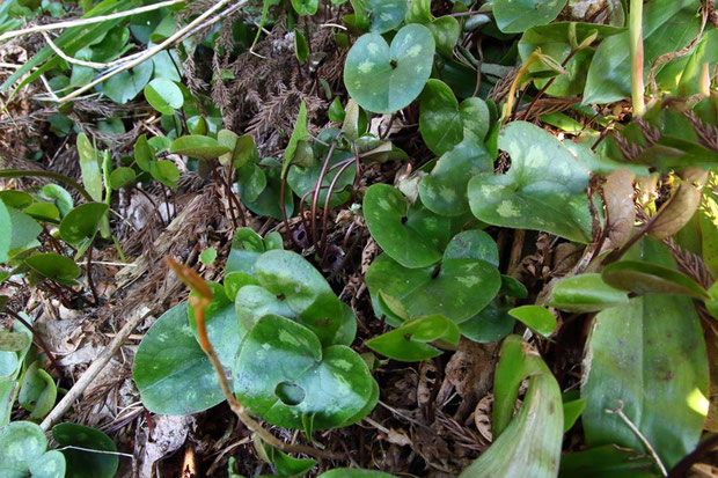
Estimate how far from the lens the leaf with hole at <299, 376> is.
about 37 centimeters

